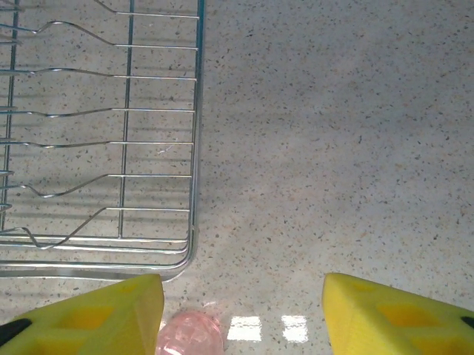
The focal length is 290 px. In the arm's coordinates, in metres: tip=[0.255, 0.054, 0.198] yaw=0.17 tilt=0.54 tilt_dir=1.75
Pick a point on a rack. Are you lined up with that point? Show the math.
Rack: pixel (101, 107)
Going straight down, the gripper lands at: (242, 232)
Gap right in the picture ≈ -0.142 m
Gap up in the picture ≈ 0.125 m
Picture right, in the arm's axes = (cos(yaw), sin(yaw)) = (cos(0.17), sin(0.17)) = (0.986, 0.169)
Picture up, in the arm's axes = (-sin(yaw), cos(yaw)) = (-0.169, 0.986)
Move = gap right × picture right + gap up × picture up = -0.142 × (0.986, 0.169) + 0.125 × (-0.169, 0.986) = (-0.161, 0.099) m
Target = tip + move = (0.255, 0.054) + (-0.161, 0.099) = (0.094, 0.153) m
Length of the move = √((-0.161)² + 0.099²) = 0.189 m
Lined up (within 0.02 m)? 0.189 ≥ 0.02, so no
